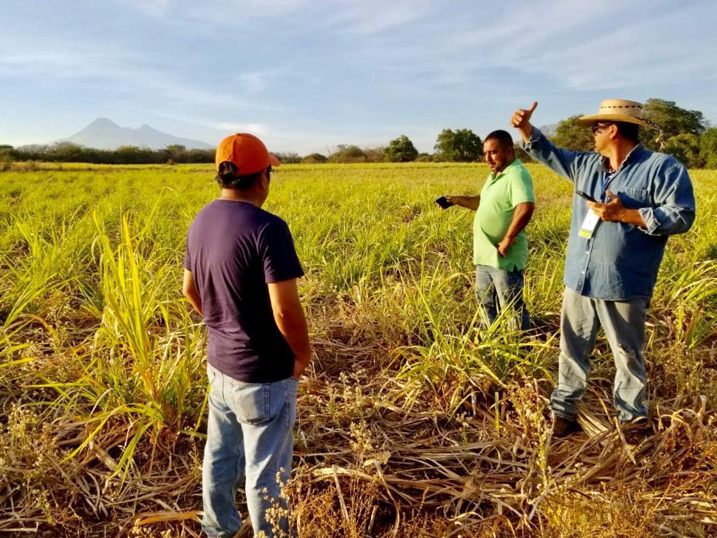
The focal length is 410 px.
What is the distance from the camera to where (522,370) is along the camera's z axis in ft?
7.48

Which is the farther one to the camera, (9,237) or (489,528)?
(9,237)

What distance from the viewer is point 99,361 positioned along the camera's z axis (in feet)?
6.59

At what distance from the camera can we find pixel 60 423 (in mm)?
2129

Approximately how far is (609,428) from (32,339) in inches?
144

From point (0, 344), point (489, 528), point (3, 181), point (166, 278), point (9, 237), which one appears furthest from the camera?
point (3, 181)

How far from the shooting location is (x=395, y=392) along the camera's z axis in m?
2.44

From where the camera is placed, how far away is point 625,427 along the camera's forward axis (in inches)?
82.9

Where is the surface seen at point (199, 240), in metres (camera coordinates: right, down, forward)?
(-0.53, -0.10, 1.39)

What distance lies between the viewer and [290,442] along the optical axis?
147cm

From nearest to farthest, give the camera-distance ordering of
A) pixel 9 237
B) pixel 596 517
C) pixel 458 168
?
pixel 596 517, pixel 9 237, pixel 458 168

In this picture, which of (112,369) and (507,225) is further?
(507,225)

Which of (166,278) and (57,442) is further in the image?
(166,278)

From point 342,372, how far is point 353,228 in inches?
108

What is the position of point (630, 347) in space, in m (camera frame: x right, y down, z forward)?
(1.32, 0.38, 2.01)

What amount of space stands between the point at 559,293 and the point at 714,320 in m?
0.95

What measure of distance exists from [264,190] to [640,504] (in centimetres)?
184

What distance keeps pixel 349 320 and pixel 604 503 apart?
6.81 feet

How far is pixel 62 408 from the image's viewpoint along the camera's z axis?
2.25m

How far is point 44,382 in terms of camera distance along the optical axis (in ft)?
7.75

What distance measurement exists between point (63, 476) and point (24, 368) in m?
0.64

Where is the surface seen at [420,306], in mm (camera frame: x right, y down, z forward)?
(442, 265, 2936)

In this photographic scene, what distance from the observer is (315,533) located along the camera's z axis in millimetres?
1465
